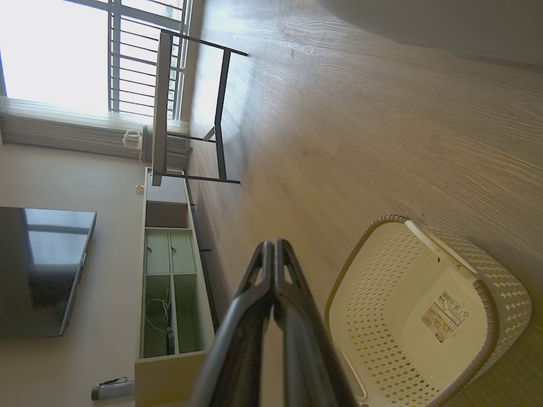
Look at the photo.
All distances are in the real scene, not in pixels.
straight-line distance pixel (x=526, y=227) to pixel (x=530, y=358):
0.2 metres.
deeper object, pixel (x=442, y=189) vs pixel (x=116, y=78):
Pixel (x=116, y=78).
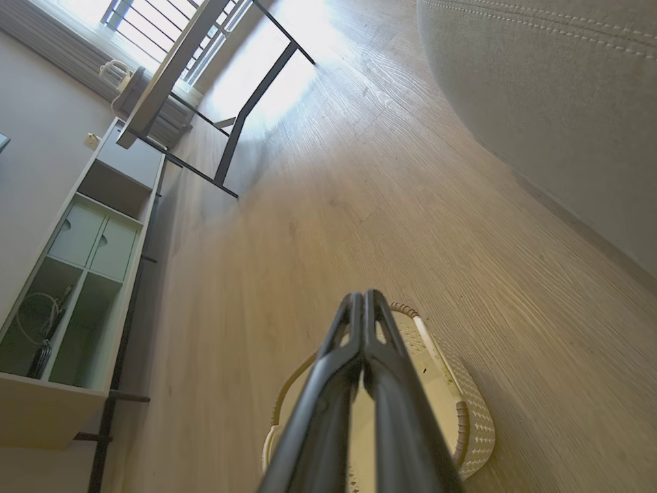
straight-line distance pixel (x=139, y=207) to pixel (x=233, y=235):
1.1 metres.
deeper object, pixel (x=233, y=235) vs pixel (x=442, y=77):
Pixel (x=233, y=235).
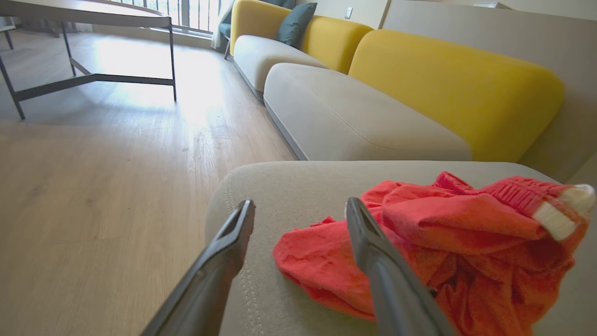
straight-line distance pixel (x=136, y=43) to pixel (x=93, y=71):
1.1 metres.
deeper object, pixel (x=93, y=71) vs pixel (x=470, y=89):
Pixel (x=93, y=71).
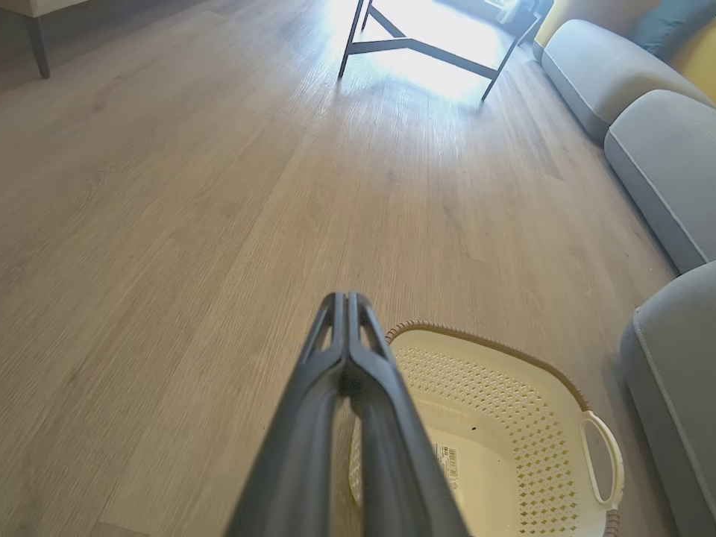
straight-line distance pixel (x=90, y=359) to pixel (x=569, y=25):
2.8 metres.
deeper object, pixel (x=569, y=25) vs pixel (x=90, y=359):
Pixel (x=569, y=25).
